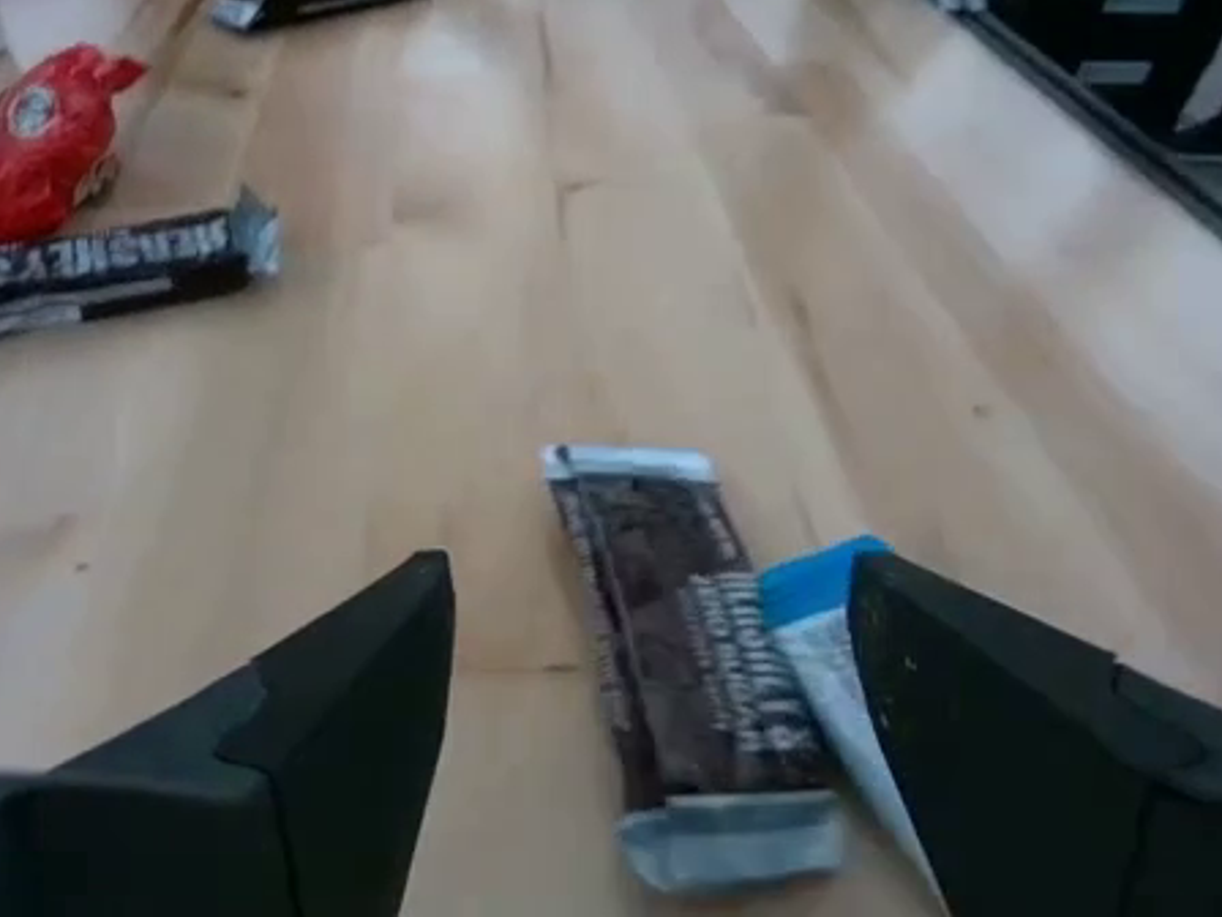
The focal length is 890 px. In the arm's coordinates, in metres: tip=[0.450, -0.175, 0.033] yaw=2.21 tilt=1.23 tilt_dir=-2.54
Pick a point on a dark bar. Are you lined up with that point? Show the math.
Dark bar: pixel (680, 637)
Where the gripper would land, going straight down: (636, 680)
Offset right in the picture ≈ 0.007 m
Offset up in the picture ≈ 0.007 m
Picture right, in the arm's axes = (cos(yaw), sin(yaw)) = (cos(2.21), sin(2.21)) = (-0.597, 0.803)
Picture up, in the arm's axes = (-sin(yaw), cos(yaw)) = (-0.803, -0.597)
Move = offset right × picture right + offset up × picture up = 0.007 × (-0.597, 0.803) + 0.007 × (-0.803, -0.597) = (-0.010, 0.001) m
Goal = tip + move = (0.450, -0.175) + (-0.010, 0.001) = (0.440, -0.174) m
Length of the move = √((-0.010)² + 0.001²) = 0.010 m
Lined up (within 0.02 m)? 0.010 < 0.02, so yes
